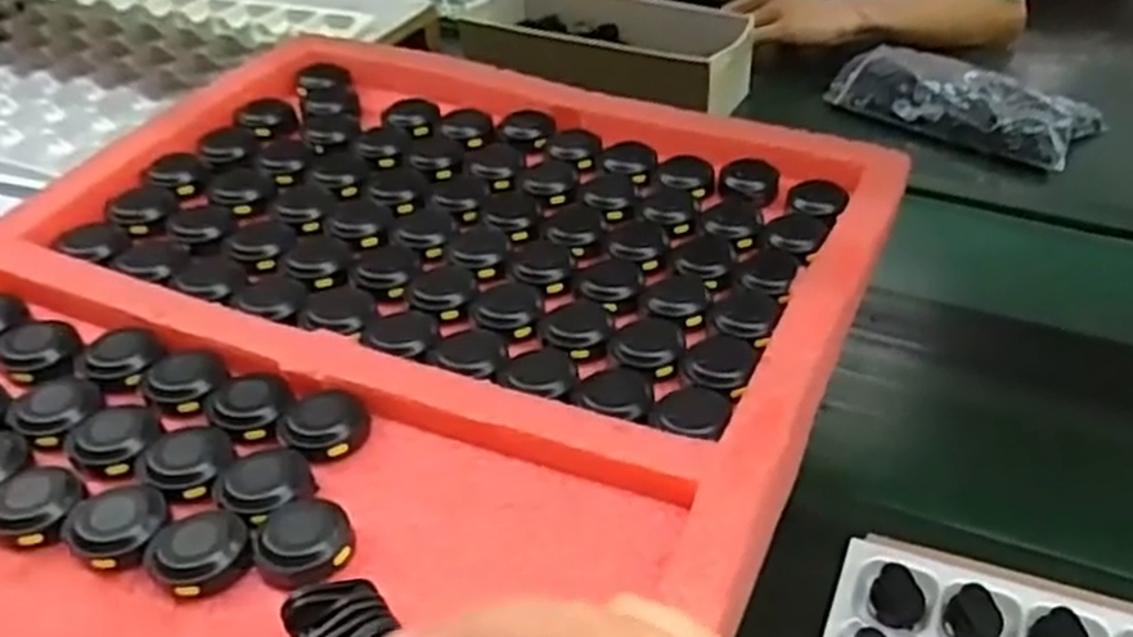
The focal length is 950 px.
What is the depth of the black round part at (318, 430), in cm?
34.8
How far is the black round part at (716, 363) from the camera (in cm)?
36.6
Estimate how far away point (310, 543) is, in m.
0.304
